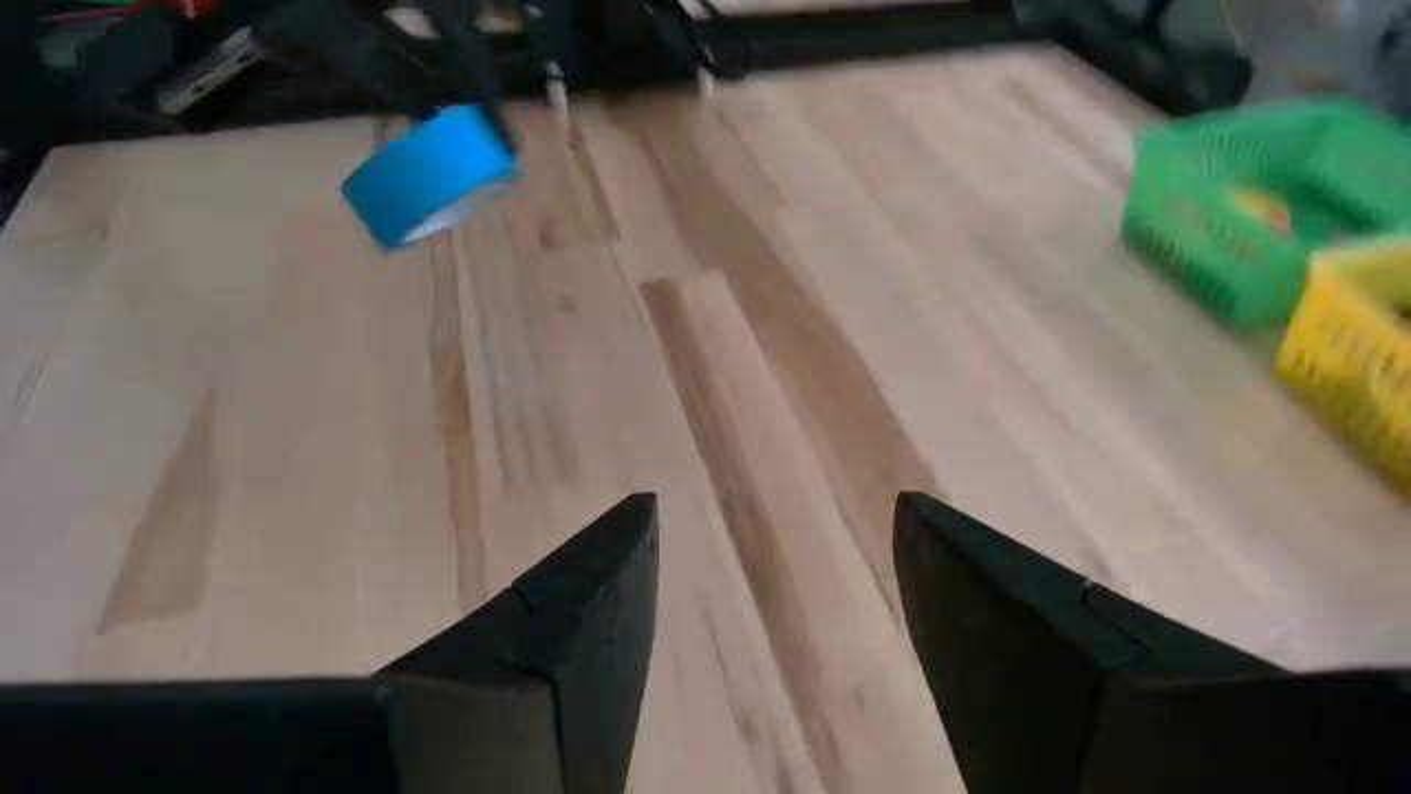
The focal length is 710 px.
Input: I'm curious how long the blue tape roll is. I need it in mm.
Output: 57
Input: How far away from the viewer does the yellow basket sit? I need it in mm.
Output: 297
